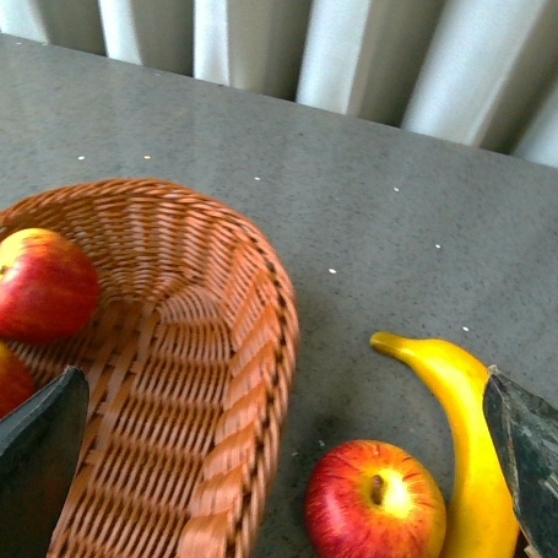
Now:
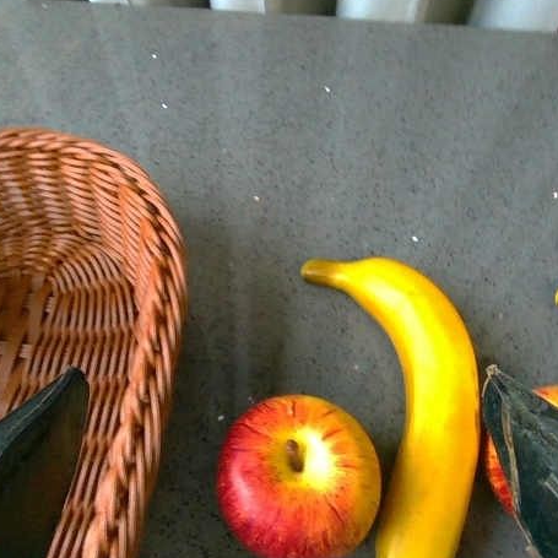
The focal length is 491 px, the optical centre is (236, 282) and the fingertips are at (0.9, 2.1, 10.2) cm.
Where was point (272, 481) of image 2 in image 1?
[362, 506]
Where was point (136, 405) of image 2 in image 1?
[258, 424]
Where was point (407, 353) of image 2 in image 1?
[463, 423]
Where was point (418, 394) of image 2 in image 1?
[473, 458]
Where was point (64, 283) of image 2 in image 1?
[170, 315]
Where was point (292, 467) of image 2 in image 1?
[373, 500]
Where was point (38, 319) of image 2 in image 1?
[147, 342]
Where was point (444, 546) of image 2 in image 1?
out of view
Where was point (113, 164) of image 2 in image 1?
[237, 224]
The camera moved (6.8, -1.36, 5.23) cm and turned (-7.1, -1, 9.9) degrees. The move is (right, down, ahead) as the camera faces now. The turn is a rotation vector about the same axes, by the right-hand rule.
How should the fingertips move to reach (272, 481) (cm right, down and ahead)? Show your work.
In image 1: (362, 506)
Lens distortion: small
Corrected for the turn = (362, 506) rotated by (7.1, 1, -9.9) degrees = (396, 413)
Shift in x = 396 - 272 = 124 px
Pixels from centre = 396 - 236 = 160 px
Depth = (focal length * move right - pixels from centre * move ahead) / shift = (491 * 6.8 - 160 * 5.23) / 124 = (3338.8 - 836.8) / 124 = 2502 / 124 = 20.2 cm
Right of the camera = (x - centre x) * depth / focal length = (272 - 236) * 20.2 / 491 = 1.5 cm
Down from the camera = (y - centre y) * depth / focal length = (481 - 282) * 20.2 / 491 = 8.2 cm
From the fingertips = (right, down, depth) - fingertips = (1.5, 8.2, 20.2) - (0.9, 2.1, 10.2) = (0.6, 6.1, 10.0) cm
Between the fingers? no
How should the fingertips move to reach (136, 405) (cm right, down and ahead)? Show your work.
In image 1: (258, 424)
Lens distortion: small
Corrected for the turn = (258, 424) rotated by (7.1, 1, -9.9) degrees = (284, 354)
Shift in x = 284 - 136 = 148 px
Pixels from centre = 284 - 236 = 48 px
Depth = (focal length * move right - pixels from centre * move ahead) / shift = (491 * 6.8 - 48 * 5.23) / 148 = (3338.8 - 251.04) / 148 = 3087.76 / 148 = 20.9 cm
Right of the camera = (x - centre x) * depth / focal length = (136 - 236) * 20.9 / 491 = -4.3 cm
Down from the camera = (y - centre y) * depth / focal length = (405 - 282) * 20.9 / 491 = 5.2 cm
From the fingertips = (right, down, depth) - fingertips = (-4.3, 5.2, 20.9) - (0.9, 2.1, 10.2) = (-5.2, 3.1, 10.7) cm
Between the fingers? no
